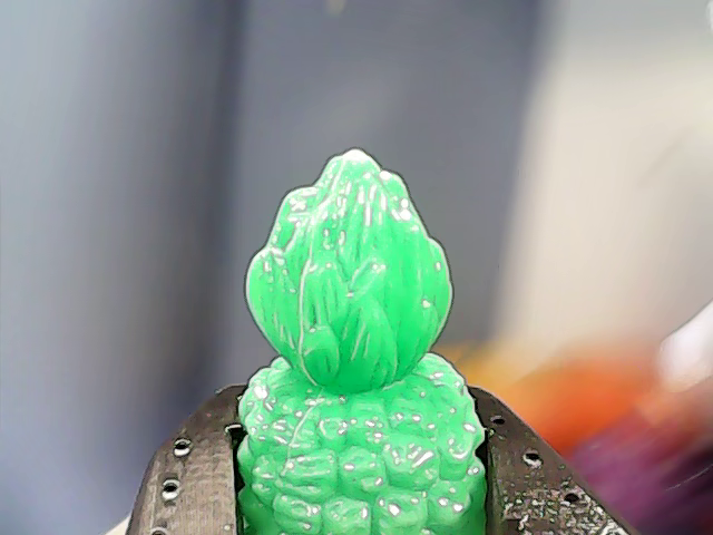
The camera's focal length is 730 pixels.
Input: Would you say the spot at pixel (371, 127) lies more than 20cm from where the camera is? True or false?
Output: True
